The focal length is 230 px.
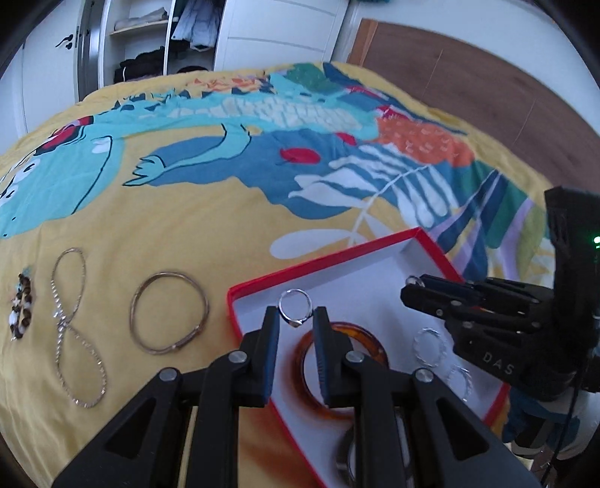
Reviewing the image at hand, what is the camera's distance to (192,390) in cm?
6.6

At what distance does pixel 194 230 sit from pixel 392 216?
0.749 ft

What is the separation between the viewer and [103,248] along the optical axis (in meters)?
0.164

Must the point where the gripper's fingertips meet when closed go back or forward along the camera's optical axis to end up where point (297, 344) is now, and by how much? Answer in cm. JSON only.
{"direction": "forward", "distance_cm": 3.0}

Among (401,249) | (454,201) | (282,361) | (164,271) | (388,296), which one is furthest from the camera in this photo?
(454,201)

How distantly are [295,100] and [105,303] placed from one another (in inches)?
24.63

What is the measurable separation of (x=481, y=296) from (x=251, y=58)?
145.4cm

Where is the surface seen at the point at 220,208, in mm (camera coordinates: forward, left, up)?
(220, 77, 45)

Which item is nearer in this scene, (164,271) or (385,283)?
(164,271)

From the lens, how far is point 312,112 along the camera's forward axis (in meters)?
0.482

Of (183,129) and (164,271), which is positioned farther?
(183,129)

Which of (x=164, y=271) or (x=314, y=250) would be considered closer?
(x=164, y=271)

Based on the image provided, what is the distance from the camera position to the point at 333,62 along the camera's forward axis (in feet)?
2.239

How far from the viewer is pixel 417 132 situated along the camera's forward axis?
441mm

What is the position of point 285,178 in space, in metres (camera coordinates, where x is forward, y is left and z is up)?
(0.272, 0.014, 0.091)

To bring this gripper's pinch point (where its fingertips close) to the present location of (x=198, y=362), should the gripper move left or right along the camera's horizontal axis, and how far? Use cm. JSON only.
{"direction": "left", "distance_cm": 6.8}

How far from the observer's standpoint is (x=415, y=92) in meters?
0.739

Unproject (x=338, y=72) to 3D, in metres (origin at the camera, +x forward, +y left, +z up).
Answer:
(0.665, -0.154, 0.681)

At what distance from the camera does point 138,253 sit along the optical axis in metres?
0.172

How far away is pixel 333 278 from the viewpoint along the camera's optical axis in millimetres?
197

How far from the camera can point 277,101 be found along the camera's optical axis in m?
0.486

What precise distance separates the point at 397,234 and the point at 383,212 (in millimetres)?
75

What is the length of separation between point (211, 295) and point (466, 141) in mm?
603

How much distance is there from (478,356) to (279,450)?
0.129 m

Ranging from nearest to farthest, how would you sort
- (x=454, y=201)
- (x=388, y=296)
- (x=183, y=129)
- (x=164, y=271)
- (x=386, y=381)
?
(x=386, y=381) < (x=164, y=271) < (x=388, y=296) < (x=183, y=129) < (x=454, y=201)

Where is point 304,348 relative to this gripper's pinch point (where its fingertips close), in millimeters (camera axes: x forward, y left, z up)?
(25, -5, -34)

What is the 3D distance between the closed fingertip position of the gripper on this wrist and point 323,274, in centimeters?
5.8
